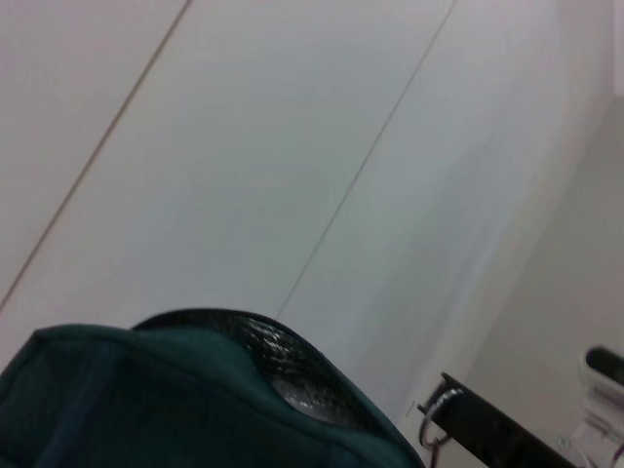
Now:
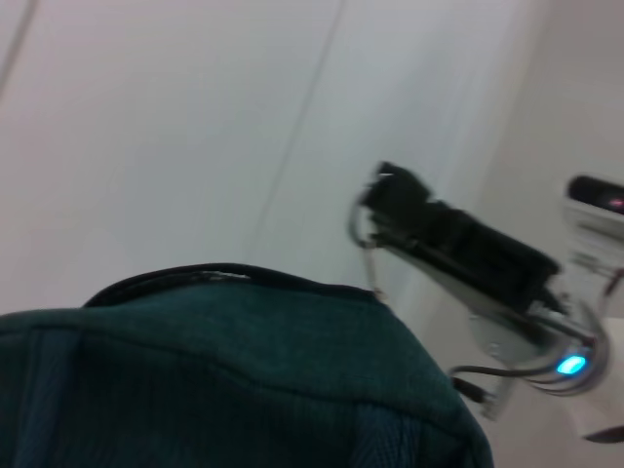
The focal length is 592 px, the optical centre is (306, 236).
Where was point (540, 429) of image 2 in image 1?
out of view
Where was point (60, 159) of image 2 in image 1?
[138, 209]
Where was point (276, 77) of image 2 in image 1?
[328, 163]
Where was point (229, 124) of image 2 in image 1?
[280, 197]
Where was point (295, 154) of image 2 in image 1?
[334, 231]
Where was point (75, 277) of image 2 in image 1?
[127, 309]
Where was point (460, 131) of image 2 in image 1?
[494, 231]
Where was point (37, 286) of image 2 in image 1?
[96, 312]
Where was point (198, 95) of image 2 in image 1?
[259, 170]
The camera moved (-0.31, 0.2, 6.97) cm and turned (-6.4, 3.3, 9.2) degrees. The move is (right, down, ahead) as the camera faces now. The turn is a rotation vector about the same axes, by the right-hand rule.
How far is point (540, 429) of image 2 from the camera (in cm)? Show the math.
Same point in image 1: out of view, so can't triangulate
Estimated depth ≈ 141.0 cm
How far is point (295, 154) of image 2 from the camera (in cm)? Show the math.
Same point in image 1: (334, 231)
Lens distortion: small
With the camera's turn undone = (334, 231) rotated by (6.4, -3.3, -9.2) degrees = (294, 163)
Parallax in y = 163 − 154 = 9 px, too small to triangulate
Estimated depth ≈ 72.2 cm
